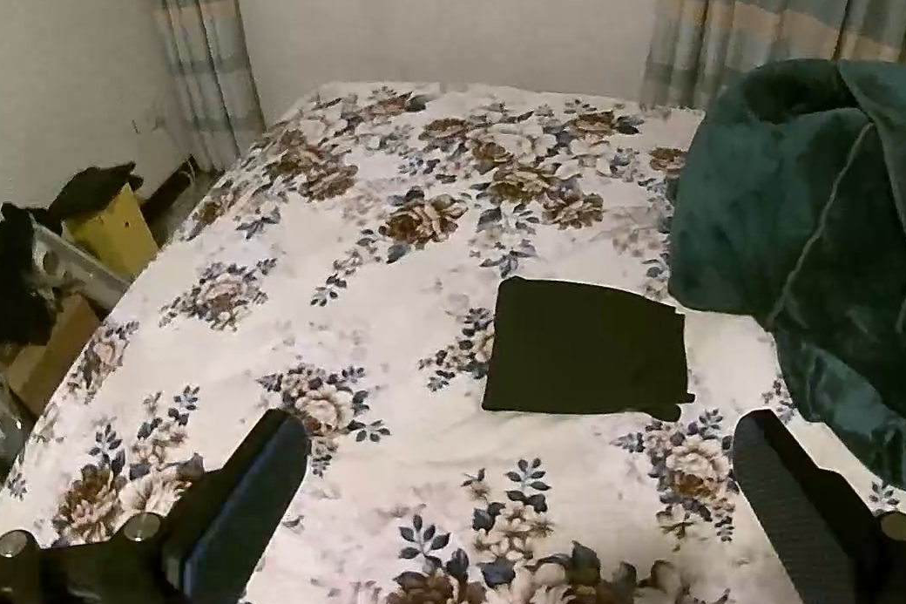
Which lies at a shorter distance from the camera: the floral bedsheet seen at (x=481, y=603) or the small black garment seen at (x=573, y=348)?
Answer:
the floral bedsheet
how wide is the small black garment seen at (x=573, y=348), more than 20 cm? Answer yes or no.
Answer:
yes
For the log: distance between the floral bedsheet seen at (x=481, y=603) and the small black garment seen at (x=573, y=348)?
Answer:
42.7 cm
